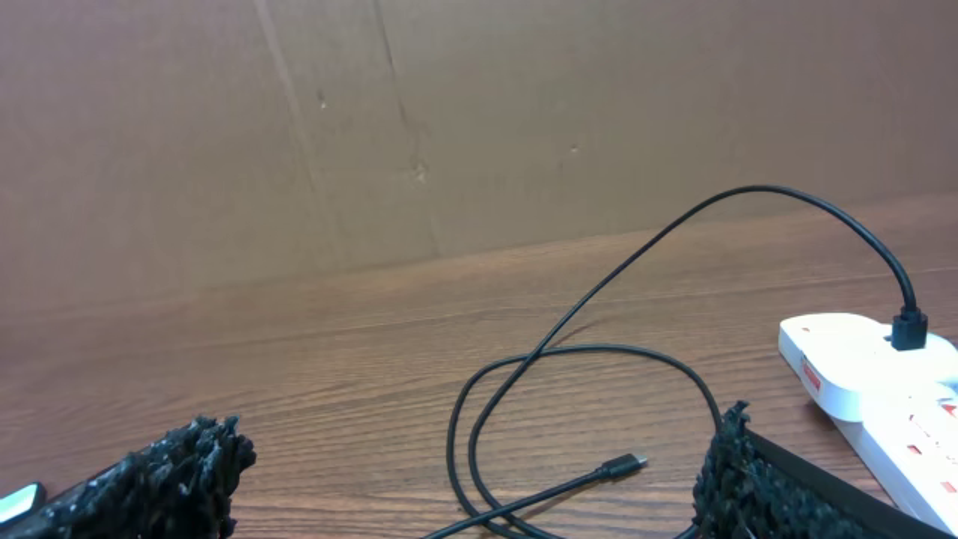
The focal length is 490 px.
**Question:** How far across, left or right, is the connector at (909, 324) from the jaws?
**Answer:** Right: 9.1 in.

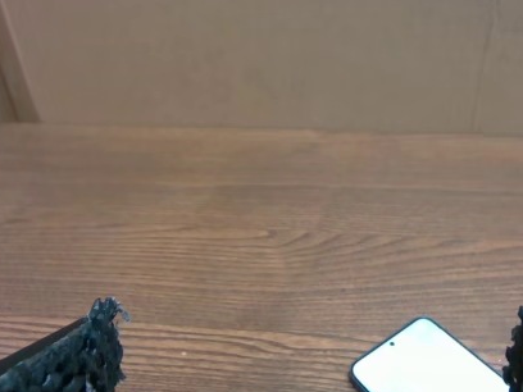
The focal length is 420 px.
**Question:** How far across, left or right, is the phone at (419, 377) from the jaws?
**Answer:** Right: 2.5 in.

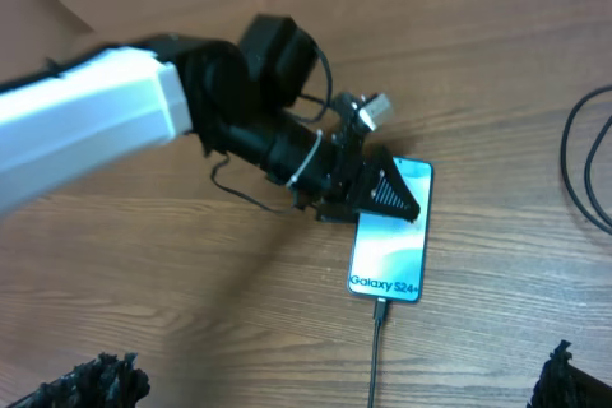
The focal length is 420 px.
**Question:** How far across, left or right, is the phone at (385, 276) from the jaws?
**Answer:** Right: 1.9 in.

